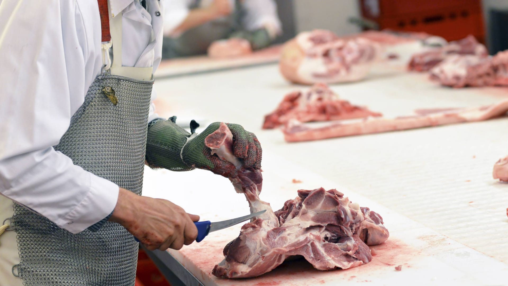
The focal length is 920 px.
lens-to-chainmail glove @ 213,162 distance (feet) = 4.7
Euclidean distance the chainmail glove @ 213,162 to the blue knife handle @ 201,230 (feet) = 0.5
camera range to the blue knife handle @ 201,230 (feet) = 4.3
